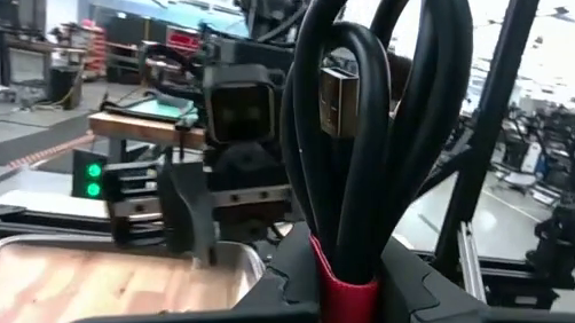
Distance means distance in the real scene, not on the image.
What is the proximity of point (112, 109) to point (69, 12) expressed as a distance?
13.533 ft

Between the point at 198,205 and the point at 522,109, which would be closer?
the point at 198,205

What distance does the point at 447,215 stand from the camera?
0.615 metres

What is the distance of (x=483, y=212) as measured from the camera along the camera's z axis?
3805 mm

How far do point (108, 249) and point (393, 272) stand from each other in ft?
1.878

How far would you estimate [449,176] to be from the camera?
1.964ft

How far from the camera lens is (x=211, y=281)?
531 millimetres

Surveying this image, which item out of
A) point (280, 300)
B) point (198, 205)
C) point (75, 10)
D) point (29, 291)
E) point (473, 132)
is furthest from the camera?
point (75, 10)

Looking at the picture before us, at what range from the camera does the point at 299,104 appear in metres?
0.089

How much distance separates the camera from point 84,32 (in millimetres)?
4983

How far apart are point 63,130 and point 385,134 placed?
15.959 feet

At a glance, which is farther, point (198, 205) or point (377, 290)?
point (198, 205)

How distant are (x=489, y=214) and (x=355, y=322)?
14.200 ft

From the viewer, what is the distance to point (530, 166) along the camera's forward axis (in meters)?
4.940

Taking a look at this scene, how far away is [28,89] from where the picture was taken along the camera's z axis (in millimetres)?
4907

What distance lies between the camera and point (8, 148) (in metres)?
3.414

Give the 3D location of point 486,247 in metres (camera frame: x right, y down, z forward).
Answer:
(1.640, 0.713, 2.905)

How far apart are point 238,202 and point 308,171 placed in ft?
0.602

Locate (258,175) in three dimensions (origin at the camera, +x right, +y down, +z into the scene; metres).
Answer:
(-0.020, 0.010, 0.263)

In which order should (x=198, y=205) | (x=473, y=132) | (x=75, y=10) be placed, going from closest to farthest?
(x=198, y=205) < (x=473, y=132) < (x=75, y=10)

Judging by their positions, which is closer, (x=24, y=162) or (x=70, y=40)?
(x=24, y=162)

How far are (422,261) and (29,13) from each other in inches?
236.88

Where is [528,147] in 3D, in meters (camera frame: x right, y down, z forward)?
(3.399, -0.206, 4.971)
